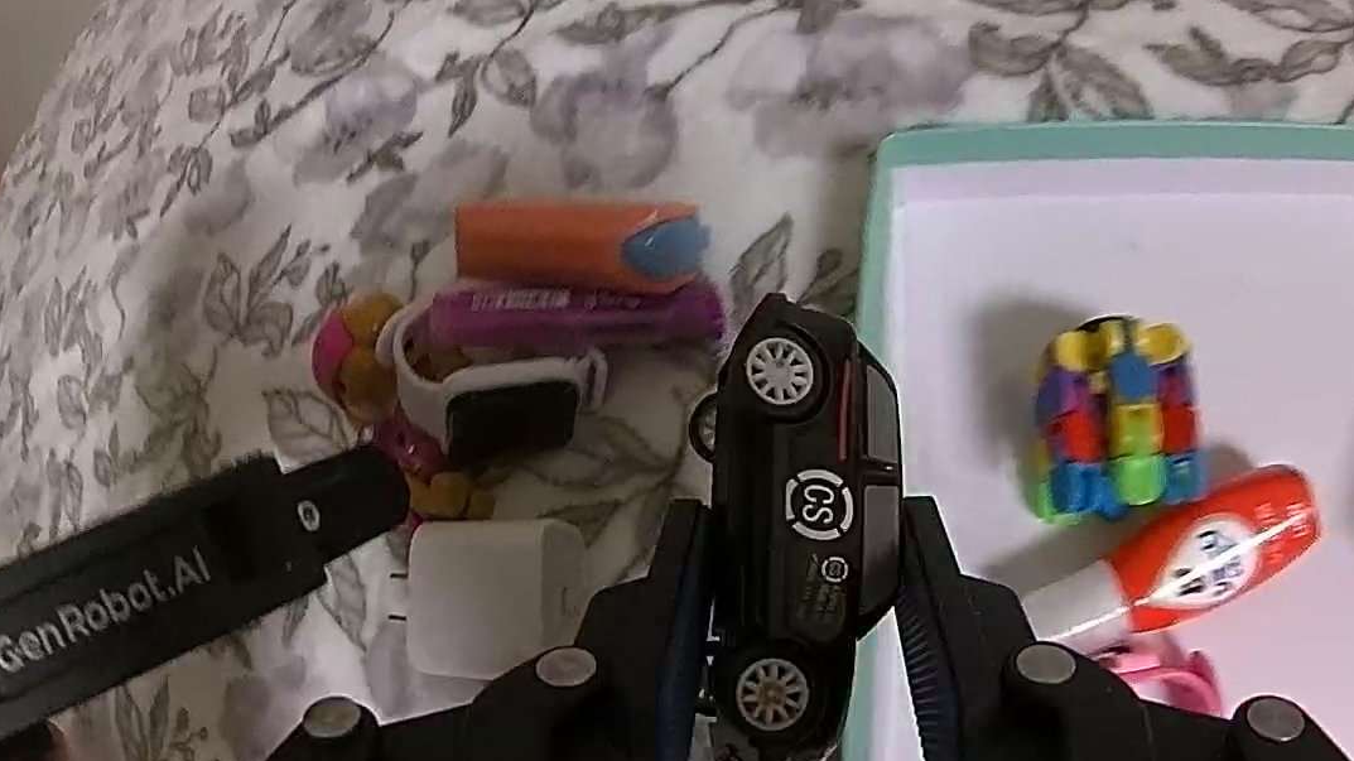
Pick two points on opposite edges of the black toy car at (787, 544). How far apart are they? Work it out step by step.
Physical size ≈ 2.8 cm
Opposite edges: (709, 549), (900, 539)
Apparent size = √((900 − 709)² + (549 − 539)²) = 191 px
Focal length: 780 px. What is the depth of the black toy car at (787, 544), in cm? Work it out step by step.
Distance from the camera = focal length × physical size ÷ apparent size = 780 × 2.8 ÷ 191 = 11.4 cm
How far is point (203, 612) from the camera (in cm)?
7.9
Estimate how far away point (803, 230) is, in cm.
22.4
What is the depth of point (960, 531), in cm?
17.9
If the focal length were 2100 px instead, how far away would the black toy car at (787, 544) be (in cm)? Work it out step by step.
Distance from the camera = focal length × physical size ÷ apparent size = 2100 × 2.8 ÷ 191 = 30.8 cm
